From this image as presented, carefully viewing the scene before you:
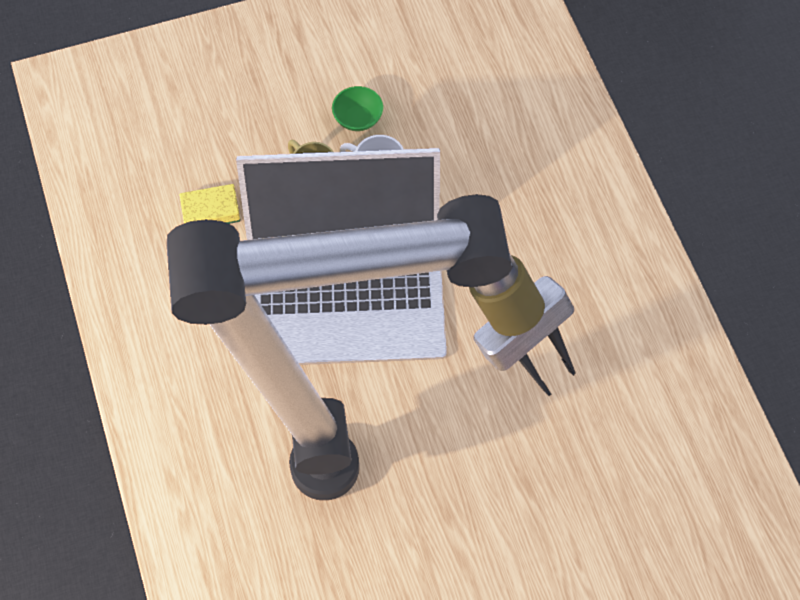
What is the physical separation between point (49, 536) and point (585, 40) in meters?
1.643

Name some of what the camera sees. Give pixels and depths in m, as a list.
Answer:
- laptop (345, 203): 2.094 m
- sponge (211, 204): 2.173 m

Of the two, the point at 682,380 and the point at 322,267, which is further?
the point at 682,380

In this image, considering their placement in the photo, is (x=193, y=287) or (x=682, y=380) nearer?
(x=193, y=287)

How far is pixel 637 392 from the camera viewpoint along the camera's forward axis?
2.057m

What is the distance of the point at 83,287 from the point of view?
7.018ft

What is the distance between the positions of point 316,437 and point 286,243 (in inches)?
17.01

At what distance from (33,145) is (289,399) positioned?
2.727 ft

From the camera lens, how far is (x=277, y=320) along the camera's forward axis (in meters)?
2.099

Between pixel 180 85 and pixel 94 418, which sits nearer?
pixel 180 85

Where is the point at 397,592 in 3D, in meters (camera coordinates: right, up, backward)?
(-0.004, -0.411, -1.923)

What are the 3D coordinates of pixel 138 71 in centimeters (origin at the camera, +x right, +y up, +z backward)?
(-44.4, 38.8, -232.3)

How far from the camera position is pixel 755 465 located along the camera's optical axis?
6.577 ft

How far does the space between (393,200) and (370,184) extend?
0.048m

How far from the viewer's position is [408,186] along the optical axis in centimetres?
207.4

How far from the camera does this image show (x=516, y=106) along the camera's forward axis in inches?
90.08

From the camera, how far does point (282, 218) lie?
211.1 centimetres

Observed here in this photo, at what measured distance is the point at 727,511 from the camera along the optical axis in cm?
197.4
